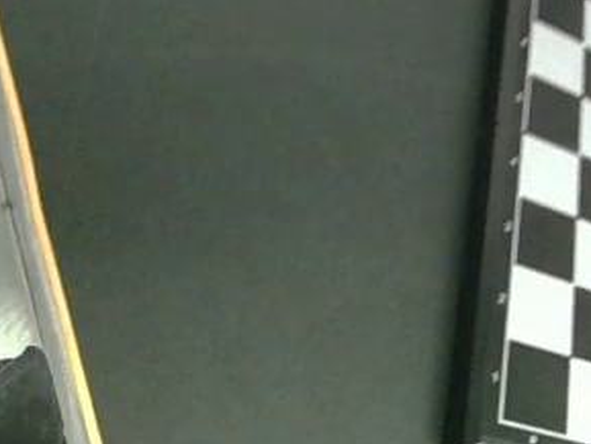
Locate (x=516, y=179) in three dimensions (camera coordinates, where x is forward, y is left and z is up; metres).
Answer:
(0.341, -0.096, 0.018)

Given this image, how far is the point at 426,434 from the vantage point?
1.019 feet

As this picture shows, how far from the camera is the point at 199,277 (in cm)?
29.5

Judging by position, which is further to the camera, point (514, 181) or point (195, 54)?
point (514, 181)

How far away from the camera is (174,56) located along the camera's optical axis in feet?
1.031

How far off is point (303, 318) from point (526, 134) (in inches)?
5.25

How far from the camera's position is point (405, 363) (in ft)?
1.032

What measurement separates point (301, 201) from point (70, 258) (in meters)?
0.086

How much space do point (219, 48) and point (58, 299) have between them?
5.31 inches

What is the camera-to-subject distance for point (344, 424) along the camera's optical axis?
299 mm

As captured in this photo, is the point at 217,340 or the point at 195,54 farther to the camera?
the point at 195,54

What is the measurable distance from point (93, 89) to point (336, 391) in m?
0.140

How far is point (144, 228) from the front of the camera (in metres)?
0.292

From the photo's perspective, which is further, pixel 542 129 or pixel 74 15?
pixel 542 129

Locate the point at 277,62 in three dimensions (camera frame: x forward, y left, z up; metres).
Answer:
(0.330, 0.007, 0.066)

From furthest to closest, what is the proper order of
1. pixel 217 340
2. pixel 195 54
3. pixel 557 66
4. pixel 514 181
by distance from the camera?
pixel 557 66 > pixel 514 181 > pixel 195 54 > pixel 217 340

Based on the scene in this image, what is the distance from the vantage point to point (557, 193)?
1.143 feet

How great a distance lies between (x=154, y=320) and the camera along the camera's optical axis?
285 millimetres

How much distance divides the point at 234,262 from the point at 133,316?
3.9 cm

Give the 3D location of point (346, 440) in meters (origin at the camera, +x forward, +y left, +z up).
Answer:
(0.298, -0.019, -0.078)

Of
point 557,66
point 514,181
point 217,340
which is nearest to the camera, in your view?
point 217,340

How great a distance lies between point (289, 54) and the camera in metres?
0.333

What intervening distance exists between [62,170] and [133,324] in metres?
0.057
